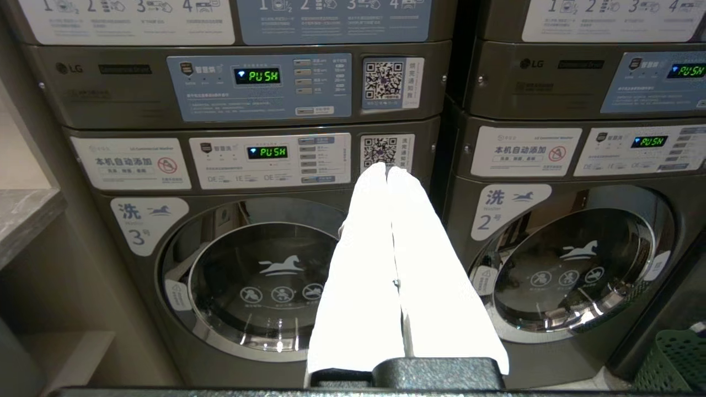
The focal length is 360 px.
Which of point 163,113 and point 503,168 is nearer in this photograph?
point 163,113

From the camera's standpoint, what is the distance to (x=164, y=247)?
77.0 cm

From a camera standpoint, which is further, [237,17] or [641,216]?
[641,216]

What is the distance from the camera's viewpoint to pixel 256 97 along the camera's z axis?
23.09 inches

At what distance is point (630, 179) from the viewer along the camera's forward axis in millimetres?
750

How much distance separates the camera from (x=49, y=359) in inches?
33.73

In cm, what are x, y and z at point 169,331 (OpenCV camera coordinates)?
(-49.0, 34.3, 95.4)

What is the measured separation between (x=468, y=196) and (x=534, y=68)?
0.269 metres

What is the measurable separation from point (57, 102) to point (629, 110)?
989mm

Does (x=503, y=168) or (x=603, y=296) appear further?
(x=603, y=296)

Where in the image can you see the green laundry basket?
[675, 359]

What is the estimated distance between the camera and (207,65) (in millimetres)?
553

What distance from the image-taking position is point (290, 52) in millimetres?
552

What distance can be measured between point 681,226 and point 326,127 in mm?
885

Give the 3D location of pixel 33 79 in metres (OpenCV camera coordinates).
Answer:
(-0.537, -0.206, 0.604)

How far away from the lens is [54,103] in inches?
23.43

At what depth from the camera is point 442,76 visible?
0.624 m

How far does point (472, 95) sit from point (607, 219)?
0.472 m
